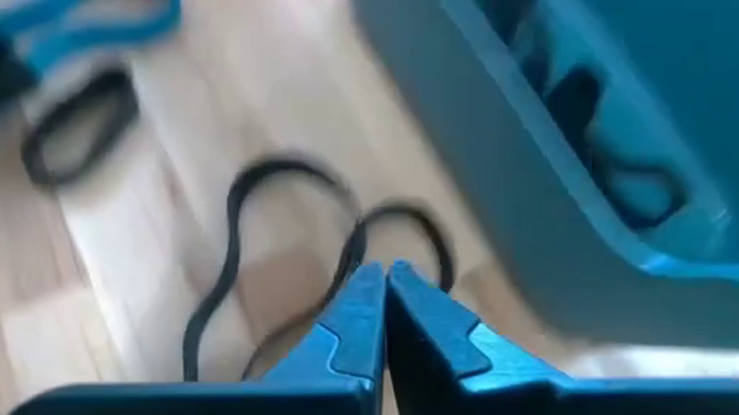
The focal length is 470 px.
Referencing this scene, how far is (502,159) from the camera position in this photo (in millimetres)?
187

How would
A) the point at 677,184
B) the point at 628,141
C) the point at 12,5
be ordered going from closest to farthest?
the point at 12,5
the point at 677,184
the point at 628,141

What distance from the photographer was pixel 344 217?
20.8 centimetres

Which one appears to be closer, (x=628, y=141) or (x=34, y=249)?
(x=34, y=249)

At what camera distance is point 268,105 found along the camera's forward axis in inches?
8.55

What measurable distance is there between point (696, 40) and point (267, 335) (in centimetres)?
27.7

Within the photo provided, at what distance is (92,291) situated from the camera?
0.541 feet

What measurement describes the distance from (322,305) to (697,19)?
25.5cm

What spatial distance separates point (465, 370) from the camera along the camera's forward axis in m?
0.06

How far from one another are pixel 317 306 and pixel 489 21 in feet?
0.61

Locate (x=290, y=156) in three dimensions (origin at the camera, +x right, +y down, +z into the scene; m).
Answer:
(-0.036, -0.023, 0.211)

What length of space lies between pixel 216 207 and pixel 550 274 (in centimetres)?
13.8

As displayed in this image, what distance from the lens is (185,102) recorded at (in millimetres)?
204

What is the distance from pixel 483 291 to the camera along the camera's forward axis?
0.22 meters

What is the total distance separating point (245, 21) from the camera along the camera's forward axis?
0.758ft

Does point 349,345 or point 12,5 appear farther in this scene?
point 12,5

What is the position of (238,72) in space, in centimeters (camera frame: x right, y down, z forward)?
(-6.2, -6.4, 21.9)
